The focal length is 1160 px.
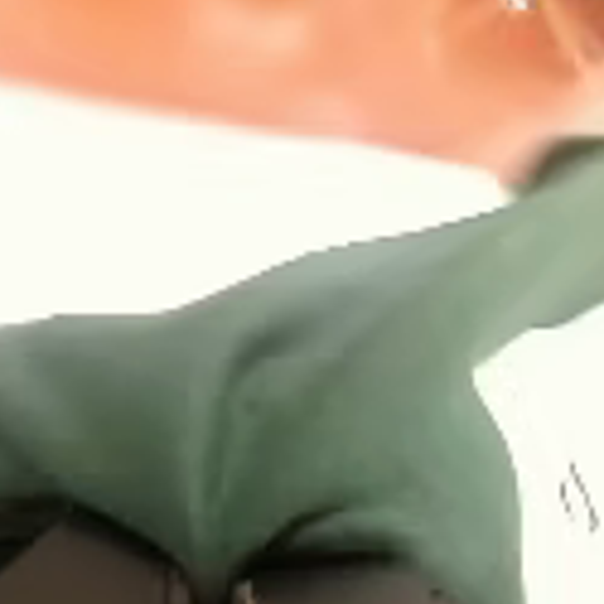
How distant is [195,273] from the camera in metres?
0.833

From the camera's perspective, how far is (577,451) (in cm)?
115.1

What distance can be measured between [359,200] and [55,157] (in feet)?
1.211

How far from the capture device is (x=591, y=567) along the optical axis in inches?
41.44

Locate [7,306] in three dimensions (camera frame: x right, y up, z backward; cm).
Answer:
(-17.5, -0.3, -68.1)

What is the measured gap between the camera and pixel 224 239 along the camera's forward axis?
2.896 ft

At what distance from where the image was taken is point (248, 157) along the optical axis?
3.186 feet

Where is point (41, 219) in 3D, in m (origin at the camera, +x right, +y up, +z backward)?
(-0.168, 0.053, -0.740)

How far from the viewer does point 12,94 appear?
0.783 metres

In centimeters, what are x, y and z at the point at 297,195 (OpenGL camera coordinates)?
(-0.4, 9.1, -99.8)

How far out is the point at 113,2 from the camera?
0.937m

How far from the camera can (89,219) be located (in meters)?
0.776

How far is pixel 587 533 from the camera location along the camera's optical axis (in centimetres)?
107.9
